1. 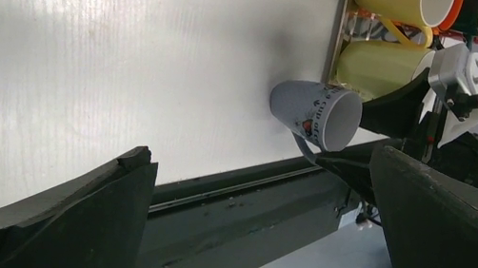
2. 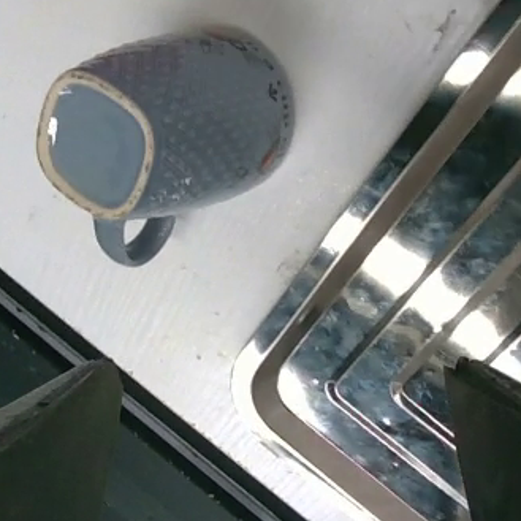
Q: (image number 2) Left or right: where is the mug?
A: Left.
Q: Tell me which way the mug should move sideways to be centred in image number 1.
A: Left.
